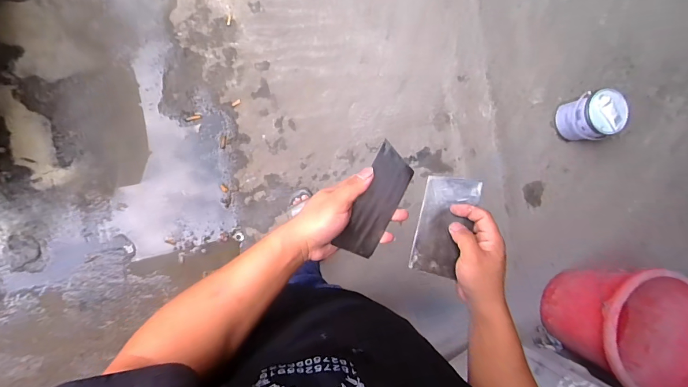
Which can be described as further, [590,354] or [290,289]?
[590,354]

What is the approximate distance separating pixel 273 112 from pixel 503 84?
84.5 cm

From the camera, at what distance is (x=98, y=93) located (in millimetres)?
1262

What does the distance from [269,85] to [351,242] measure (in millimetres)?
1022

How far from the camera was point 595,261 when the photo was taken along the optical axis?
1339mm

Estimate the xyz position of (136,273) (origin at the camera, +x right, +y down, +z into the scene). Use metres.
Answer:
(-0.725, 0.279, 1.281)

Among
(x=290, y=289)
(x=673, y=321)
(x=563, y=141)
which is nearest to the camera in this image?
(x=290, y=289)

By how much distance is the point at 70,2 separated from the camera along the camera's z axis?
4.089ft

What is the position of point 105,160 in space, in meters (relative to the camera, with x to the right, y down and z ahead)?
(-0.823, -0.113, 1.268)

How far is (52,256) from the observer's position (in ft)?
4.02

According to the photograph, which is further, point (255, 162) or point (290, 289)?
point (255, 162)

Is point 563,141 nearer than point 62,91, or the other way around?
point 62,91

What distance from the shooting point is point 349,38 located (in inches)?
51.54

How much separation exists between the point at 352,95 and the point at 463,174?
0.49m

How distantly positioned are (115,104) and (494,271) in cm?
134.2

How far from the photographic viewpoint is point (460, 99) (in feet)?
4.35

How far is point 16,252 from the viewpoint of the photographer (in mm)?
1199

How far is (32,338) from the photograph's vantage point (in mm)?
1228

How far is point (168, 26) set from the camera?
4.251 ft

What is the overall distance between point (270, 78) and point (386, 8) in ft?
1.57

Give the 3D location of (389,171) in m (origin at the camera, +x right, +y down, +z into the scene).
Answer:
(0.056, -0.026, 0.446)

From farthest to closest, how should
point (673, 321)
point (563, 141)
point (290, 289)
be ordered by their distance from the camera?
point (563, 141), point (673, 321), point (290, 289)

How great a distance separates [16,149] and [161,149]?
1.490ft
